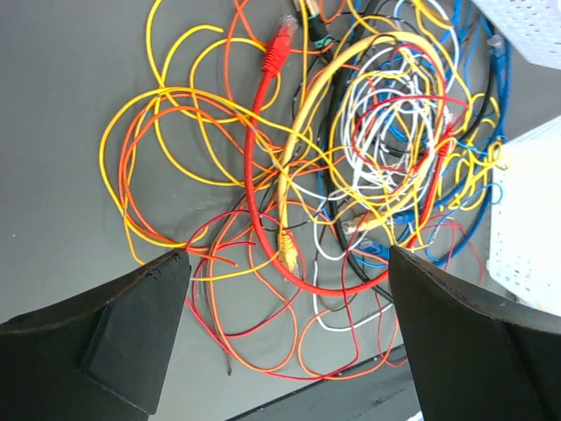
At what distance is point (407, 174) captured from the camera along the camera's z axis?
303 millimetres

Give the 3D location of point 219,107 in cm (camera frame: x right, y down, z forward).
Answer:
(-4.2, -6.6, 21.7)

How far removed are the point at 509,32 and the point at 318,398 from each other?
40.9 cm

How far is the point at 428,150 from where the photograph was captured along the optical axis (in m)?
0.323

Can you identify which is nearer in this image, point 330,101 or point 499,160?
point 330,101

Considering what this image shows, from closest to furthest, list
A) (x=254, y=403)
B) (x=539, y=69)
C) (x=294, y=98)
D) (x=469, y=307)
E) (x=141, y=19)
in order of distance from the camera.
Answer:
(x=469, y=307)
(x=141, y=19)
(x=294, y=98)
(x=254, y=403)
(x=539, y=69)

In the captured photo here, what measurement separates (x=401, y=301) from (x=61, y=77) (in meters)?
0.190

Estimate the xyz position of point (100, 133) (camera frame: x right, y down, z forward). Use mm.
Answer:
(-100, -42, 184)

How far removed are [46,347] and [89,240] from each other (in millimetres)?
146

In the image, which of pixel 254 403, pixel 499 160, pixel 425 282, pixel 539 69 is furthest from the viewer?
pixel 539 69

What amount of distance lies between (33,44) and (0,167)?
0.200ft

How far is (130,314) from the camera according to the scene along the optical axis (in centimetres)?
9.5

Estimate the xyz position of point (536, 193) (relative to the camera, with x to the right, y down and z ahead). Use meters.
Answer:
(0.282, -0.020, 0.381)

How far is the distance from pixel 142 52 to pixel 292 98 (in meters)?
0.104

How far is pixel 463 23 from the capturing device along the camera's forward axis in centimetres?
34.2

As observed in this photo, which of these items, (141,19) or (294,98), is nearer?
(141,19)

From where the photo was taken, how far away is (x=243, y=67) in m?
0.222

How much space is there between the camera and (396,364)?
40.5cm

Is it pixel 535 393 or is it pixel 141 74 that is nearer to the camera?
pixel 535 393

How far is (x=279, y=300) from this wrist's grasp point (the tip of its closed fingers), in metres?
0.144

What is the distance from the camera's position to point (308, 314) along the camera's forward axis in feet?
1.004

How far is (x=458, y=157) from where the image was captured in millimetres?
384

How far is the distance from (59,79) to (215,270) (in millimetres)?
145

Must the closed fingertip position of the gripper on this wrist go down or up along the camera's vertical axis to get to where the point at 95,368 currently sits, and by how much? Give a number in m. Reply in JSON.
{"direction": "down", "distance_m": 0.017}

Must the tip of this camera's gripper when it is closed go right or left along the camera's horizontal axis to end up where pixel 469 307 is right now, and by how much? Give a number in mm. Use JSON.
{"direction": "right", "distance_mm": 44}

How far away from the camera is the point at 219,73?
21.4 centimetres

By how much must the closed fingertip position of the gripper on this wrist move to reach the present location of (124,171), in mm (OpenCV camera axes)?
(-87, -40, 33)
